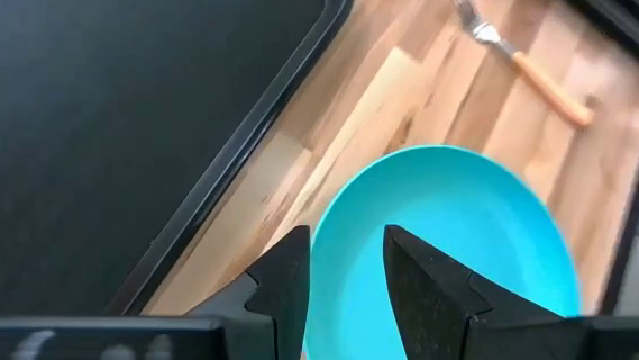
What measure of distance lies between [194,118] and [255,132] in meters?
0.052

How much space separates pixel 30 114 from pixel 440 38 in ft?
1.227

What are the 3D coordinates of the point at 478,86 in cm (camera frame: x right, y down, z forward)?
(17.0, -10.0, 38.7)

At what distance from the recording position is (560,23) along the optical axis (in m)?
0.444

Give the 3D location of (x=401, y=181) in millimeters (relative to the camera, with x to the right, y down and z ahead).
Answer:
(72, 1, 318)

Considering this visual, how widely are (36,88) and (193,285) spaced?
18.5cm

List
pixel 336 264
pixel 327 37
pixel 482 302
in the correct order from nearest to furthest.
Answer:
1. pixel 482 302
2. pixel 336 264
3. pixel 327 37

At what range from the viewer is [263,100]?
1.012ft

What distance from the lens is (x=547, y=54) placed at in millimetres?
426

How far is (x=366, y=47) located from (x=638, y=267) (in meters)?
0.380

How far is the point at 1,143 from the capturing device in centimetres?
25.1

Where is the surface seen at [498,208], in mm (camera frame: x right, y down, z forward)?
(169, 27, 343)

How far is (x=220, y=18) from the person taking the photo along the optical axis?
31.6cm

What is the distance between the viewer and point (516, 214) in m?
0.341

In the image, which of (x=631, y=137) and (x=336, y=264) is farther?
(x=631, y=137)

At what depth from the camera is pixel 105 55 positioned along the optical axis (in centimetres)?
28.3

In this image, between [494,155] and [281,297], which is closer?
[281,297]

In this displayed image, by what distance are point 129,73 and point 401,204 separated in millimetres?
250

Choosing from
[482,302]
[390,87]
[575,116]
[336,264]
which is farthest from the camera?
[575,116]

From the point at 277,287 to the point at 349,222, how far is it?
0.770 ft

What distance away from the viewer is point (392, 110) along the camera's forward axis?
13.77 inches

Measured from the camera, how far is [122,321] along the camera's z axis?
0.116ft

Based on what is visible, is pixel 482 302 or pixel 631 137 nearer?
pixel 482 302
